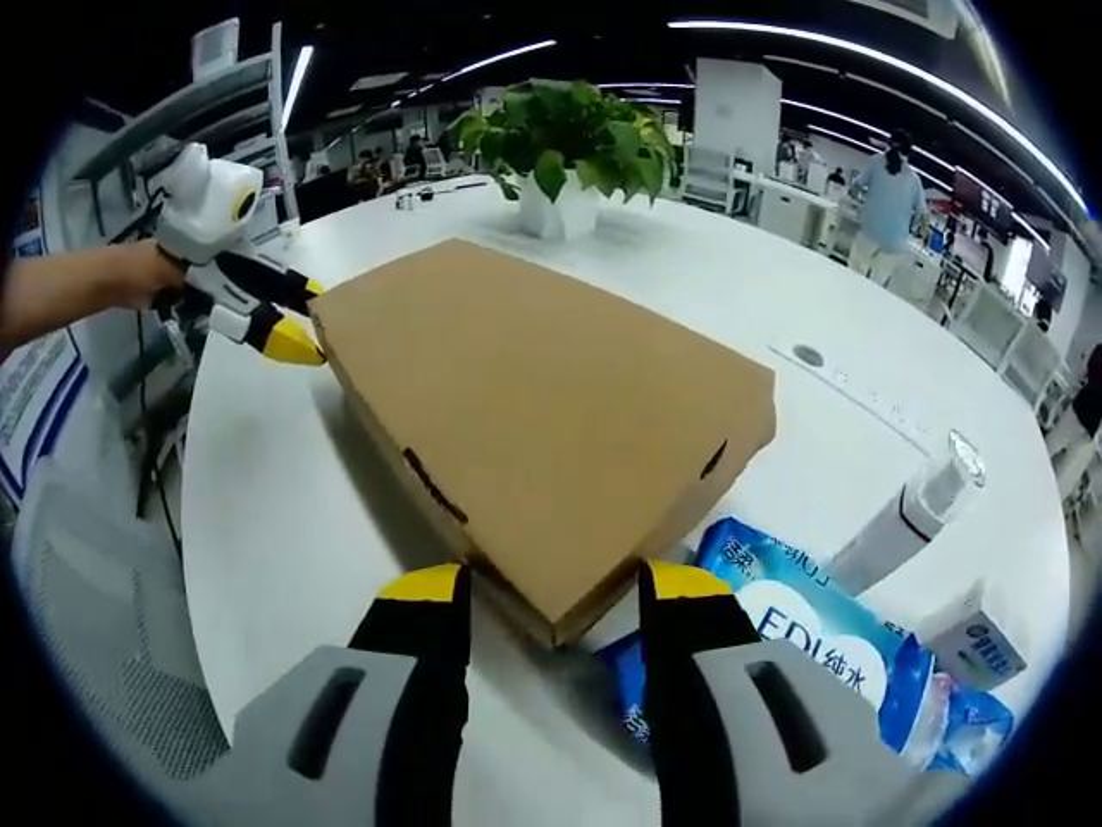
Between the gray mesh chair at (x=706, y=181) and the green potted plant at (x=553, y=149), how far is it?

285.6 centimeters

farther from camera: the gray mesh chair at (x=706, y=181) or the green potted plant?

the gray mesh chair

